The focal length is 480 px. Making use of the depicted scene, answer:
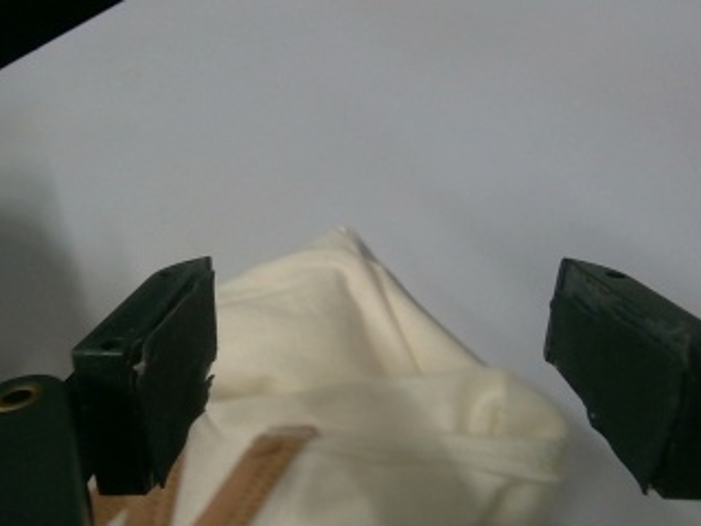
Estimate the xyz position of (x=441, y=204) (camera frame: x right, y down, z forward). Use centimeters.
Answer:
(3.7, -2.4, 19.8)

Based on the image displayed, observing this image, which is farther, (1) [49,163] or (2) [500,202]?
(1) [49,163]

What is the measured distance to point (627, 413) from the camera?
0.077m

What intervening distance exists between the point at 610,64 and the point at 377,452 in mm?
204

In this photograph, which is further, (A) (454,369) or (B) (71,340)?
(B) (71,340)

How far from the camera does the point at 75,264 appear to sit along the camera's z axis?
23.8 cm

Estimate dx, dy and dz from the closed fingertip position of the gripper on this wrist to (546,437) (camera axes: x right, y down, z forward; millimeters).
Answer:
(48, 41, 17)

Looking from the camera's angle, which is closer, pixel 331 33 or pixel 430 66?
pixel 430 66

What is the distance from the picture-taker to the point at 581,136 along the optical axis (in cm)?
19.8

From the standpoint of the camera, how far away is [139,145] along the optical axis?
0.954 feet

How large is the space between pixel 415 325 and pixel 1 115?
0.405m

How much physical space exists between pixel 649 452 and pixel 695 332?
0.019 m

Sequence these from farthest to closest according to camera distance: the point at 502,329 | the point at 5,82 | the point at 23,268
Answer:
the point at 5,82
the point at 23,268
the point at 502,329

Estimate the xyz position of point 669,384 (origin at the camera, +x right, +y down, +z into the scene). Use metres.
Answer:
(0.045, 0.017, 0.068)

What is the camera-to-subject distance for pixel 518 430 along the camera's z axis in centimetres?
13.0

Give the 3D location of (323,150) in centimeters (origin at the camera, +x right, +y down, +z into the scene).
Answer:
(-1.4, -5.7, 23.9)

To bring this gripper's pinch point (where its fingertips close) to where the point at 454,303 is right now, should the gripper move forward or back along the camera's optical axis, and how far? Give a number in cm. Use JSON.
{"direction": "forward", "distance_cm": 5.7}

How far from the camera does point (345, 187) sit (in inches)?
8.60

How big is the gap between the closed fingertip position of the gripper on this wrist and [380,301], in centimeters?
6.3

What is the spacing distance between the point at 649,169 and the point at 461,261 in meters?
0.078

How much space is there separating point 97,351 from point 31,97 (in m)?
0.424

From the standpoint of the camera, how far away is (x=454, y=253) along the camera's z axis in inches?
7.18

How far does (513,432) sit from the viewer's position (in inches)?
5.11

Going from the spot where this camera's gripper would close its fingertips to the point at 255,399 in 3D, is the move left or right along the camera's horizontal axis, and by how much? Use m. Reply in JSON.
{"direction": "left", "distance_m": 0.034}

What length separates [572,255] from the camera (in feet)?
0.553

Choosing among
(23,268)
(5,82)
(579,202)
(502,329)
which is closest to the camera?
(502,329)

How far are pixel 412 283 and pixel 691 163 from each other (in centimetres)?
11.0
